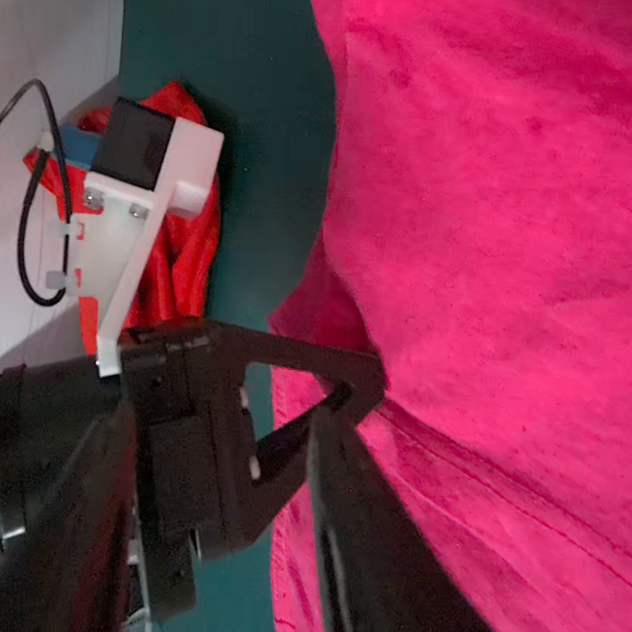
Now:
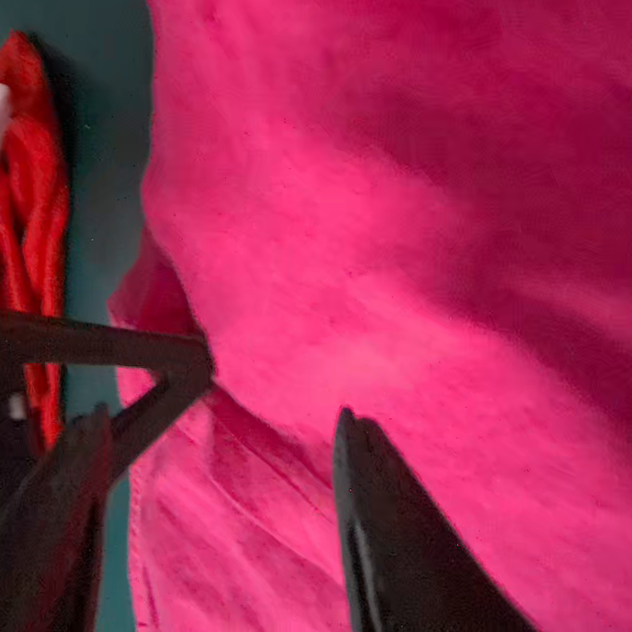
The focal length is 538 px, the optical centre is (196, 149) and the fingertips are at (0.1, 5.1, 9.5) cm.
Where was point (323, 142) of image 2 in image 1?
[523, 191]
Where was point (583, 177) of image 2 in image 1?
out of view
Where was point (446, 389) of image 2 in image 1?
out of view
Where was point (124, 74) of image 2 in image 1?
[281, 125]
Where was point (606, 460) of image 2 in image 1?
out of view
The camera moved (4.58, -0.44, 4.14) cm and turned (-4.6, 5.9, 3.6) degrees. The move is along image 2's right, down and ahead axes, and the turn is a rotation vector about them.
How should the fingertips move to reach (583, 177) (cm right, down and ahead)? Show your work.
In image 1: out of view, so can't triangulate
Estimated depth ~ 9.5 cm
Right of the camera = (x - centre x) * depth / focal length = (583 - 196) * 9.5 / 538 = 6.8 cm
Down from the camera = (y - centre y) * depth / focal length = (177 - 149) * 9.5 / 538 = 0.5 cm
From the fingertips = (right, down, depth) - fingertips = (6.8, 0.5, 9.5) - (0.1, 5.1, 9.5) = (6.7, -4.6, 0.0) cm
Between the fingers? no
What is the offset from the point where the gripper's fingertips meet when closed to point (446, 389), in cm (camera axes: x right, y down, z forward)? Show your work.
In image 1: out of view, so can't triangulate
Estimated depth ~ 11.7 cm
Right of the camera ~ 5.4 cm
Down from the camera ~ 4.9 cm
From the fingertips = (right, down, depth) - fingertips = (5.4, 4.9, 11.7) - (0.1, 5.1, 9.5) = (5.3, -0.2, 2.2) cm
Between the fingers? no
